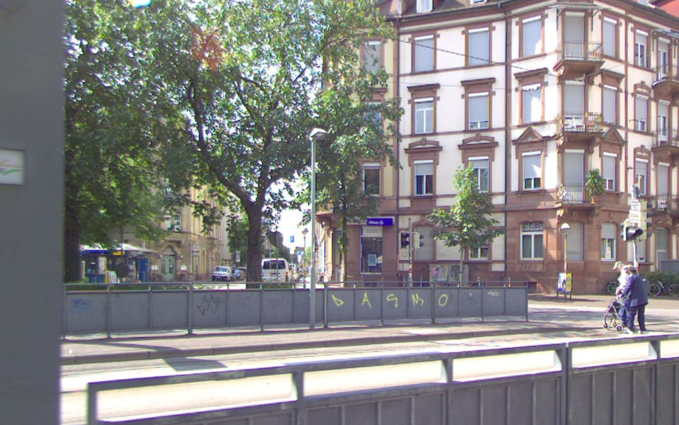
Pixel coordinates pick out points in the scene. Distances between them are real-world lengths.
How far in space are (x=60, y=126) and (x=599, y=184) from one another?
3132cm

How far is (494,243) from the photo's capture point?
32.5 meters

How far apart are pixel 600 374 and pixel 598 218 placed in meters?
26.0

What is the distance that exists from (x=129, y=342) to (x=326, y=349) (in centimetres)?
318

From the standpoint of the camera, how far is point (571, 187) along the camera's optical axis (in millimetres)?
30670

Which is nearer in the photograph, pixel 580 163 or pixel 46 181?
pixel 46 181

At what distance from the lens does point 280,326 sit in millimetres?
11956

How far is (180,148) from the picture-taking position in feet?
57.9

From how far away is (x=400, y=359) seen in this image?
884cm

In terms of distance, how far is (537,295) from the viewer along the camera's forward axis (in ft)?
88.0

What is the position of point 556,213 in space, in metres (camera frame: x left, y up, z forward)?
(-11.68, -0.05, 30.31)

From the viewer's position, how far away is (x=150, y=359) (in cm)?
900

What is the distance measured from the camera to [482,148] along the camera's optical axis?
3322 centimetres

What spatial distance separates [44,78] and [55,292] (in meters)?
0.62

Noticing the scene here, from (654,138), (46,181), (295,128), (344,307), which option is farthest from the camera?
(654,138)

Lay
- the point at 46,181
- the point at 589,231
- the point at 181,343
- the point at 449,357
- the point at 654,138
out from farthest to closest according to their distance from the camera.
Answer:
1. the point at 654,138
2. the point at 589,231
3. the point at 181,343
4. the point at 449,357
5. the point at 46,181

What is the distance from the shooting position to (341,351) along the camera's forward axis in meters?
9.64

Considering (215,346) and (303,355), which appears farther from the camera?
(215,346)

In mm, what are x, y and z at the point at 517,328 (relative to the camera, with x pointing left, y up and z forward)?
(-4007, -2483, 12522)

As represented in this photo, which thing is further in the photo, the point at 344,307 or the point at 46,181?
the point at 344,307

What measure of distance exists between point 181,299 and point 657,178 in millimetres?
31458

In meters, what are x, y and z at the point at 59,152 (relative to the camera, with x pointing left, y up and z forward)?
(0.85, 0.17, 1.89)

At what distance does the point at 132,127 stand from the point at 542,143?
20.8 meters
